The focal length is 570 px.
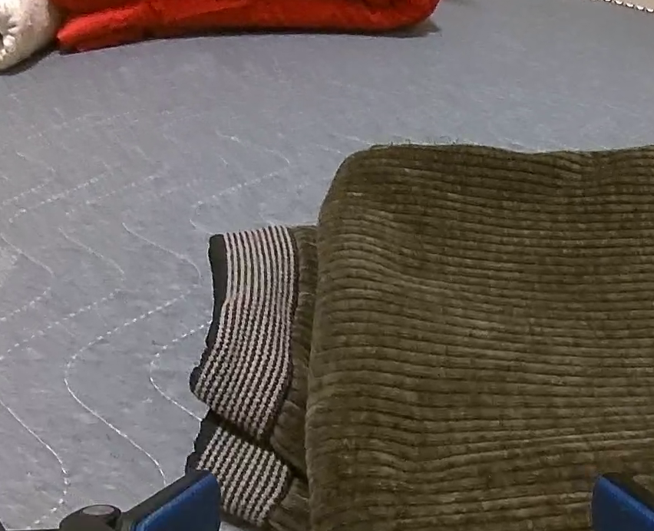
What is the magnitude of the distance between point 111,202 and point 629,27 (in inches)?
44.33

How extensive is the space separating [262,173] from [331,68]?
0.272 m

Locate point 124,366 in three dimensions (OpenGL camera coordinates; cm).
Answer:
(-11.5, -5.3, -30.6)

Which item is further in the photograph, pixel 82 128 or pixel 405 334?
pixel 82 128

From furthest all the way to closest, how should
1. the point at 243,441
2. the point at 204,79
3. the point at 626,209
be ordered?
the point at 204,79, the point at 626,209, the point at 243,441

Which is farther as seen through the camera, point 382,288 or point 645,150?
point 645,150

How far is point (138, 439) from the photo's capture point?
26.9cm

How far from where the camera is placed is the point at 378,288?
0.264 meters

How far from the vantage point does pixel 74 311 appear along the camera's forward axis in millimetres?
342

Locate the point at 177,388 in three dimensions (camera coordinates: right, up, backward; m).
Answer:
(-0.081, -0.063, -0.295)

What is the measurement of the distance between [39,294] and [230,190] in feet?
0.557

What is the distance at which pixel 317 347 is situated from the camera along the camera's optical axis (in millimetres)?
247

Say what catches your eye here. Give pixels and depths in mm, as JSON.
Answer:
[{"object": "striped waistband", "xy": [253, 357], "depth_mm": 243}, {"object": "grey bed", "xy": [42, 226], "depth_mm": 414}, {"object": "pants", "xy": [549, 357], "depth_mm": 248}]

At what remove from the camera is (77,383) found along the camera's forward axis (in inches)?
11.66

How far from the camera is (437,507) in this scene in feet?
0.604

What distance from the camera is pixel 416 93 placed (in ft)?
2.052

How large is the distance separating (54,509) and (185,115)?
0.427 metres

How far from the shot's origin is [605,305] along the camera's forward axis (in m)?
0.274
